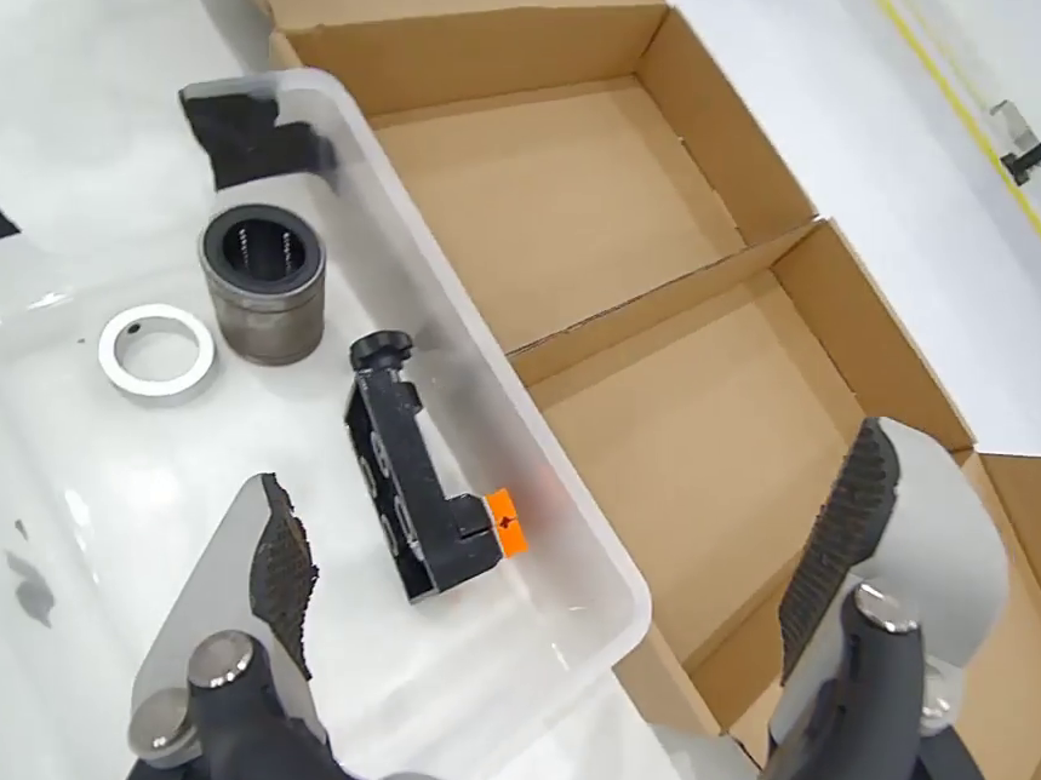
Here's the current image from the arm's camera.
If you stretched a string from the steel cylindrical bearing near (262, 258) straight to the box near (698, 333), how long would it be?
Roughly 0.285 meters
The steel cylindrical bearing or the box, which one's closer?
The steel cylindrical bearing
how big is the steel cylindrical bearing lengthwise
Roughly 0.077 meters
